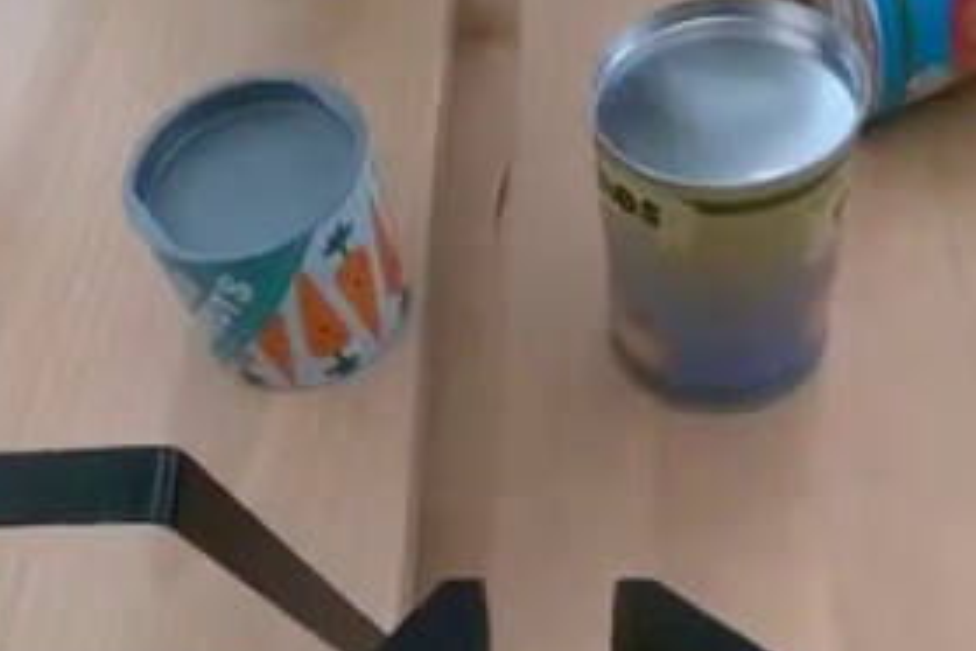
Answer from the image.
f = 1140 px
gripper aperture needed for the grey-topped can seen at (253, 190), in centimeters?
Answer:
5.7
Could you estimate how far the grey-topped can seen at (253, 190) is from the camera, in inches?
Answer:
11.5
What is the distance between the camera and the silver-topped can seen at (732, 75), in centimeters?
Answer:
28.2
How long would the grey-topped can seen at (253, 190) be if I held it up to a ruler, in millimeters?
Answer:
83
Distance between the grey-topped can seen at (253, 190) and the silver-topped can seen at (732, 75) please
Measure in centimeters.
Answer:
12.4
